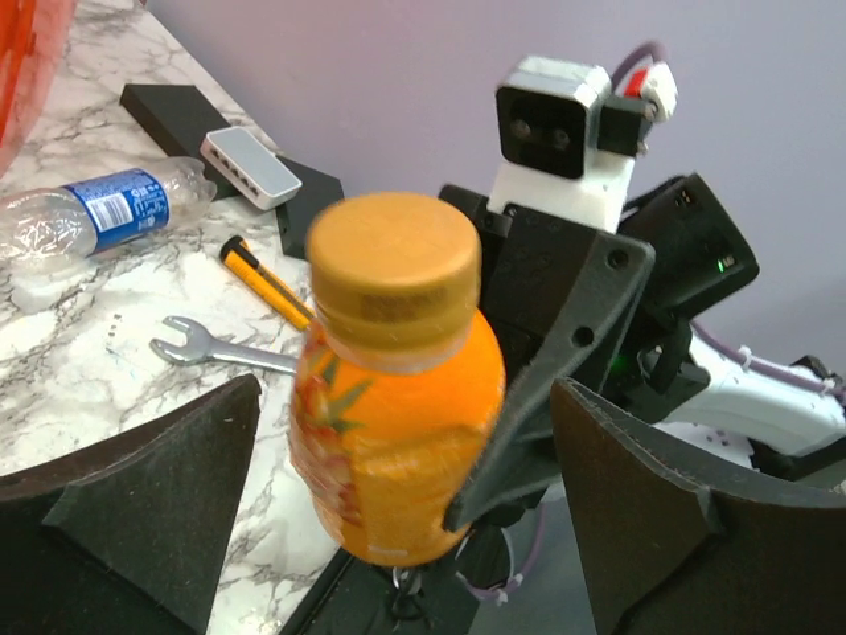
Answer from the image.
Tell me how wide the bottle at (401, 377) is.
5.6cm
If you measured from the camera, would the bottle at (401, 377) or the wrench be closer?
The bottle
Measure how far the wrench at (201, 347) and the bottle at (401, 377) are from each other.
39.4cm
